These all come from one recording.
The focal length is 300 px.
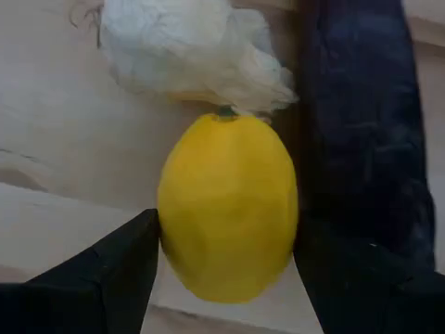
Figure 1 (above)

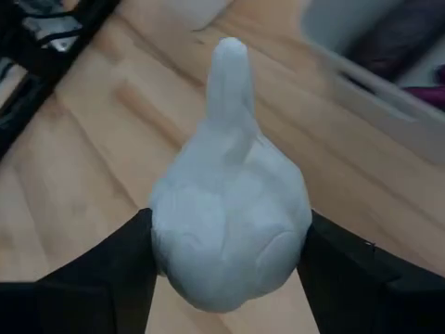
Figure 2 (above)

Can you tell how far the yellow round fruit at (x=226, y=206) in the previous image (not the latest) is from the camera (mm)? Approximately 88 millimetres.
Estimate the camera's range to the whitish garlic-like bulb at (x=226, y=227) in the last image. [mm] I'd say 83 millimetres.
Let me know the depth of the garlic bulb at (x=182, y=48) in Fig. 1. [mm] That's 84 millimetres.
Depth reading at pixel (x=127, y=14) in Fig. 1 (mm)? The depth is 82 millimetres.
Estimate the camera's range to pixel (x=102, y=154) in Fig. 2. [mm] Approximately 373 millimetres.
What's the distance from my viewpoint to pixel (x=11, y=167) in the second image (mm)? I'd say 465 millimetres.
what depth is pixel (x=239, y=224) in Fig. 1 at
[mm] 89 millimetres.
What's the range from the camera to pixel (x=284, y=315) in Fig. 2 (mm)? Approximately 227 millimetres.
